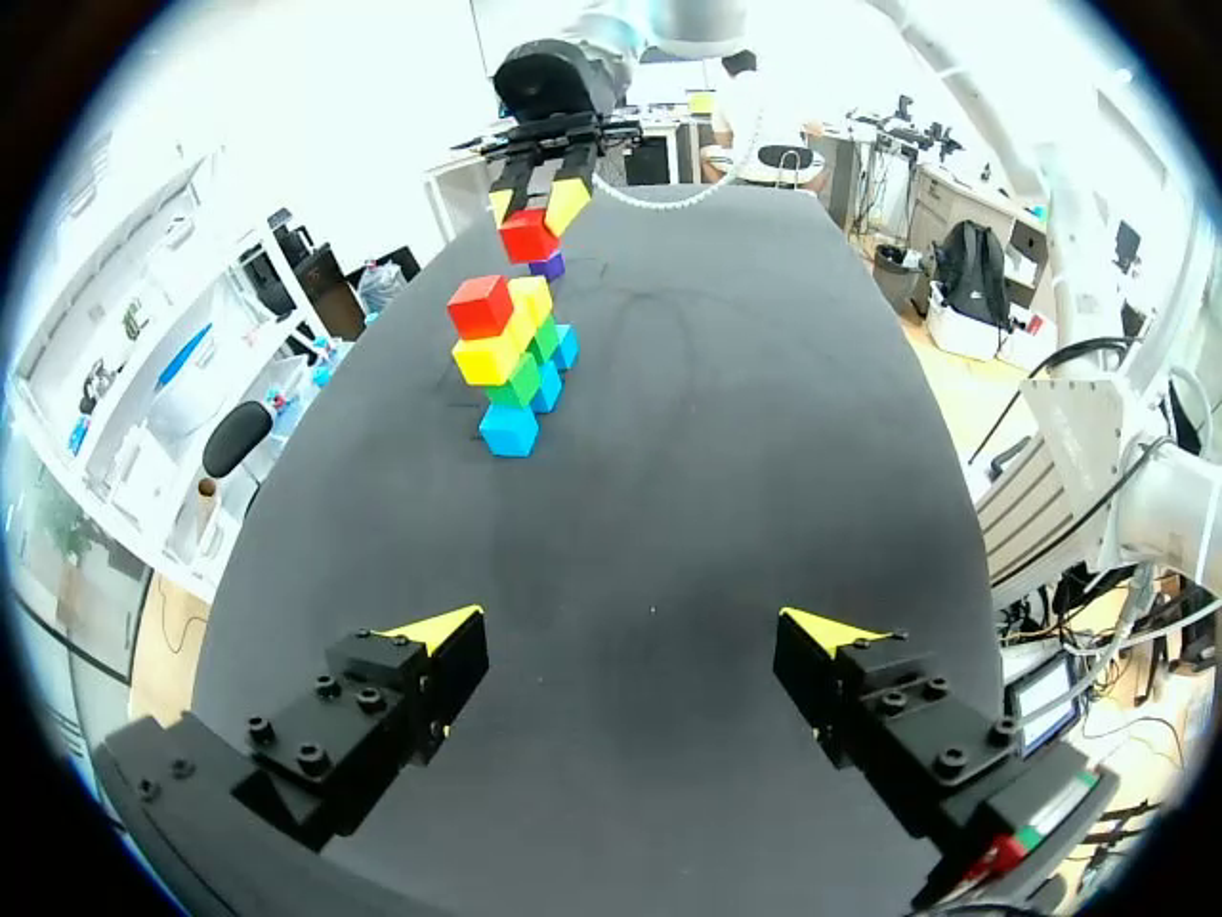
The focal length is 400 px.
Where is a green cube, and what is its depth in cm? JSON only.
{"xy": [520, 390], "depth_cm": 26.8}
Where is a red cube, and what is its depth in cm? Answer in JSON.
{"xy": [482, 306], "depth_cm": 21.8}
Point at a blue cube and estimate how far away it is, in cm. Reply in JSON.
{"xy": [506, 428], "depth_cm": 27.0}
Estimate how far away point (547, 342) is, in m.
0.30
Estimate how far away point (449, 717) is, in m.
0.07
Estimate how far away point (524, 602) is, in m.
0.23
